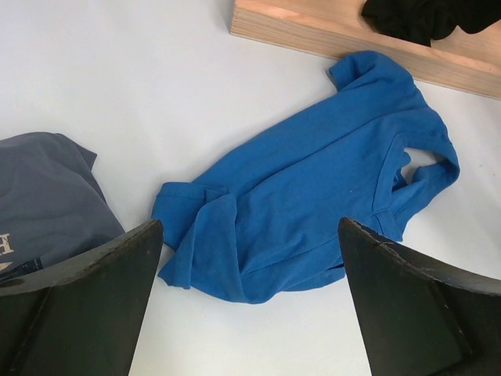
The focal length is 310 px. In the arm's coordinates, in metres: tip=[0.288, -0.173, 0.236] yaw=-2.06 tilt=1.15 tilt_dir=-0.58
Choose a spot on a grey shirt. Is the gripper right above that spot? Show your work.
Grey shirt: pixel (46, 196)
Where the gripper would land: (218, 252)
Offset right in the image ≈ -0.164 m
Offset up in the image ≈ 0.047 m
Image right, in the arm's axes = (cos(yaw), sin(yaw)) = (cos(-2.06), sin(-2.06)) = (-0.470, -0.883)
Image up, in the arm's axes = (-sin(yaw), cos(yaw)) = (0.883, -0.470)
Move = offset right × image right + offset up × image up = -0.164 × (-0.470, -0.883) + 0.047 × (0.883, -0.470) = (0.119, 0.123) m
New position = tip + move = (0.288, -0.173) + (0.119, 0.123) = (0.407, -0.050) m
Distance to move = √(0.119² + 0.123²) = 0.171 m
Lined up (within 0.02 m)? 0.171 ≥ 0.02, so no
